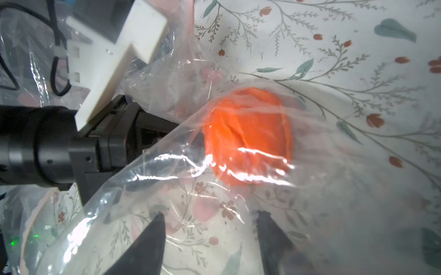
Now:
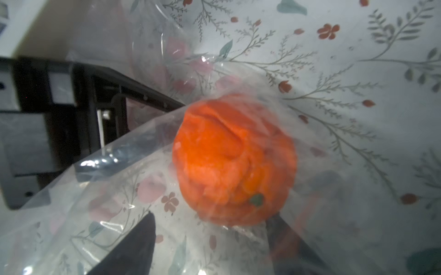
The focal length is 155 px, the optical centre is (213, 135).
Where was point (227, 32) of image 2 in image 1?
[308, 50]
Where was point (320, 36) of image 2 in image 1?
[432, 70]
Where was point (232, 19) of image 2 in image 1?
[315, 36]
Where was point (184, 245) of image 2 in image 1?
[239, 255]
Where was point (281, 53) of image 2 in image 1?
[375, 82]
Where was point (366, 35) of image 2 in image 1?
out of view
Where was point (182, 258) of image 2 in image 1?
[236, 267]
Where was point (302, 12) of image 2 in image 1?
[409, 38]
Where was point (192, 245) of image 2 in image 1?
[248, 257]
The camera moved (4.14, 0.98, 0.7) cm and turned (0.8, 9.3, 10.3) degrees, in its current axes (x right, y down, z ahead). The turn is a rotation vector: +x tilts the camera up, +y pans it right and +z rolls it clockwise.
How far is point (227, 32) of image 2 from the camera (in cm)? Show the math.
Match in image 1: (308, 50)
Lens distortion: small, but non-square pixels can throw off triangulation
Depth by eye ≈ 17.1 cm
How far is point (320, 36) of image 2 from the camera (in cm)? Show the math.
Match in image 1: (432, 70)
Lens distortion: small, but non-square pixels can throw off triangulation
Depth by eye ≈ 13.8 cm
